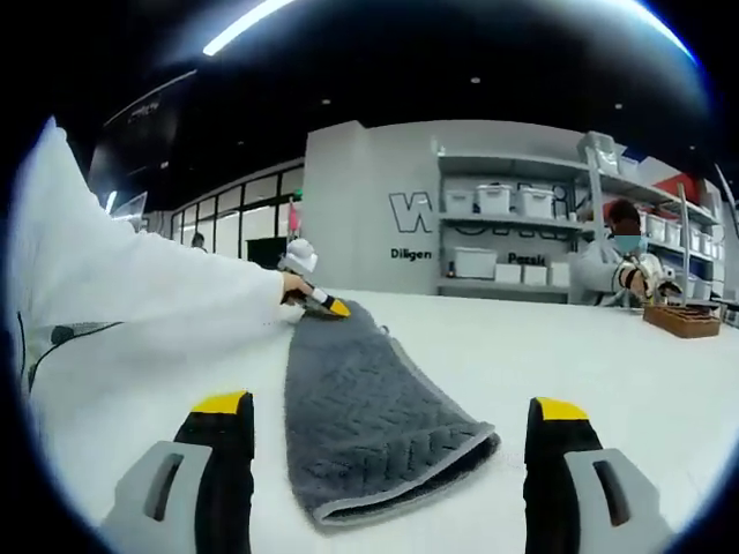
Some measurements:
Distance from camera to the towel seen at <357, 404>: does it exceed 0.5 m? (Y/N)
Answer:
N
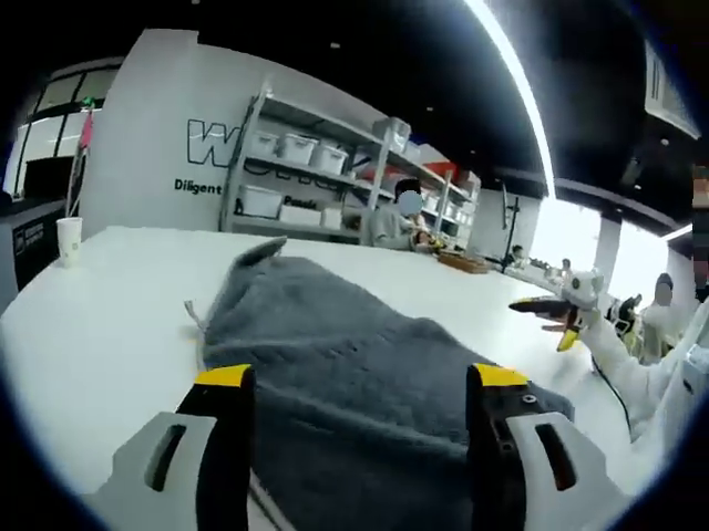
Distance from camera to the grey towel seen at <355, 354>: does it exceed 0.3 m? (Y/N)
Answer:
N
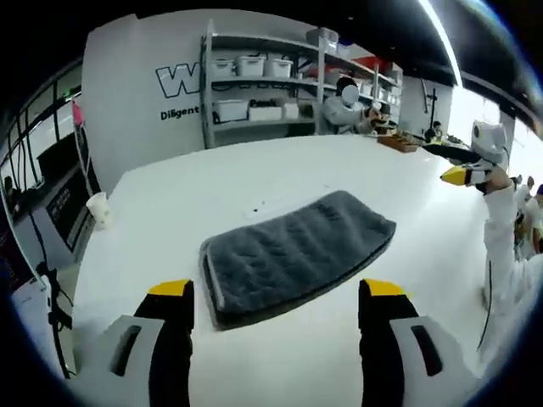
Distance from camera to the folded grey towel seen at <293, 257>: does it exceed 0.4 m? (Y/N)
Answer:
N
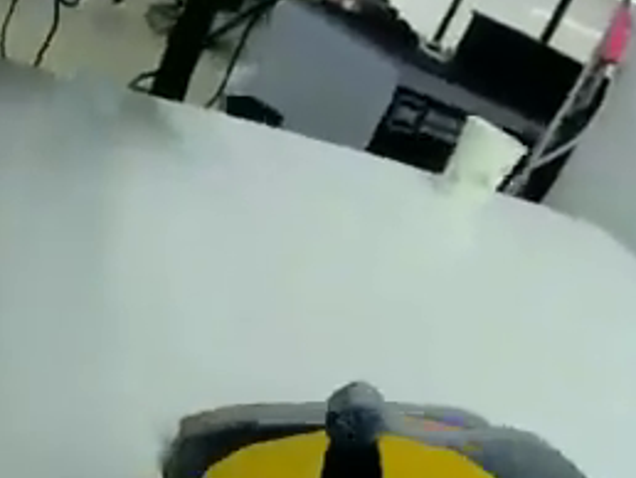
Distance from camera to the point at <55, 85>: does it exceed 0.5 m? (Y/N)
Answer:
N
